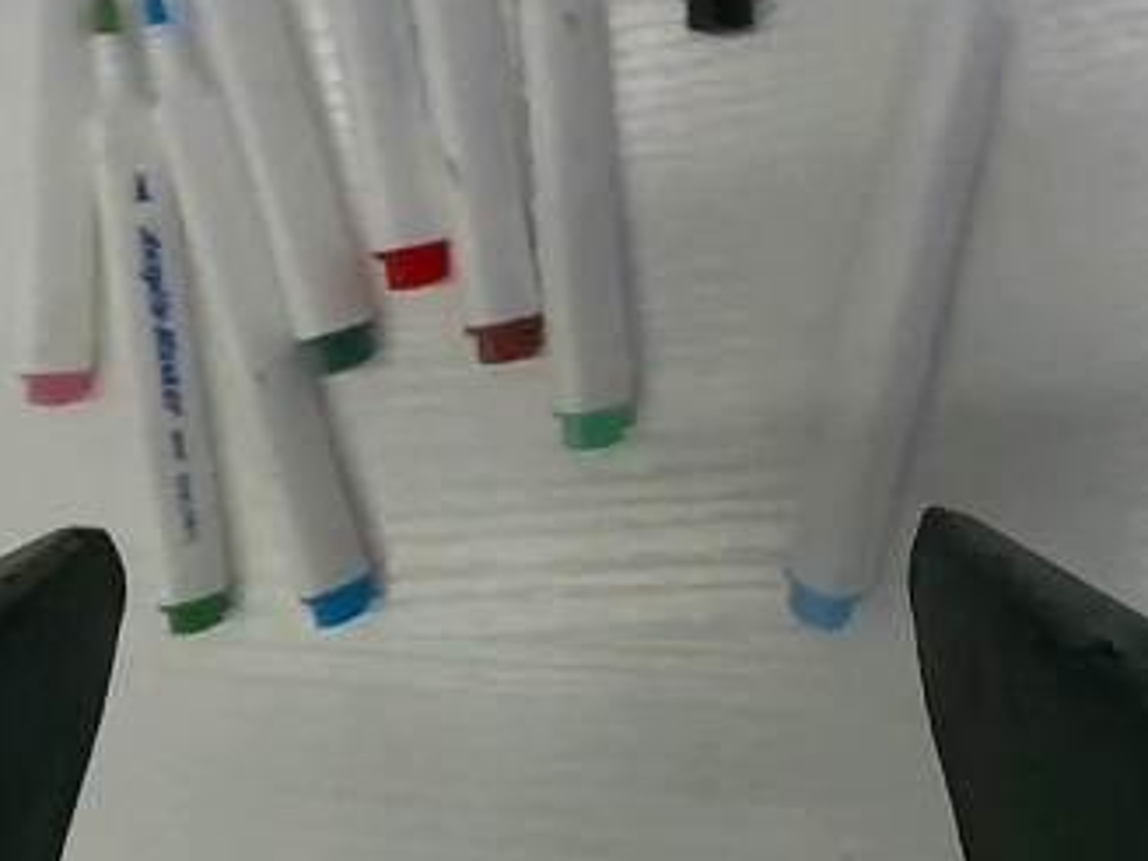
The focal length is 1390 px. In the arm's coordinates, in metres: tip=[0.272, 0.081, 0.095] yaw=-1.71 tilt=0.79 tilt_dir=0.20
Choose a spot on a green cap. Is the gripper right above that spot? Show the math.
Green cap: pixel (197, 614)
Where the gripper would land: (679, 427)
Gap right in the image ≈ -0.089 m
Gap up in the image ≈ -0.039 m
Image right, in the arm's axes = (cos(yaw), sin(yaw)) = (cos(-1.71), sin(-1.71)) = (-0.139, -0.990)
Image up, in the arm's axes = (-sin(yaw), cos(yaw)) = (0.990, -0.139)
Move = gap right * image right + gap up * image up = -0.089 * (-0.139, -0.990) + (-0.039) * (0.990, -0.139) = (-0.026, 0.094) m
Target = tip + move = (0.272, 0.081) + (-0.026, 0.094) = (0.246, 0.175) m
Distance to move = sqrt((-0.026)^2 + 0.094^2) = 0.098 m
Lined up (within 0.02 m)? 0.098 >= 0.02, so no
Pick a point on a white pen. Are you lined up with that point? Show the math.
White pen: pixel (908, 257)
Where the gripper would land: (679, 427)
Gap right in the image ≈ 0.036 m
Gap up in the image ≈ 0.027 m
Image right, in the arm's axes = (cos(yaw), sin(yaw)) = (cos(-1.71), sin(-1.71)) = (-0.139, -0.990)
Image up, in the arm's axes = (-sin(yaw), cos(yaw)) = (0.990, -0.139)
Move = gap right * image right + gap up * image up = 0.036 * (-0.139, -0.990) + 0.027 * (0.990, -0.139) = (0.022, -0.039) m
Target = tip + move = (0.272, 0.081) + (0.022, -0.039) = (0.294, 0.042) m
Distance to move = sqrt(0.022^2 + (-0.039)^2) = 0.045 m
Lined up (within 0.02 m)? 0.045 >= 0.02, so no
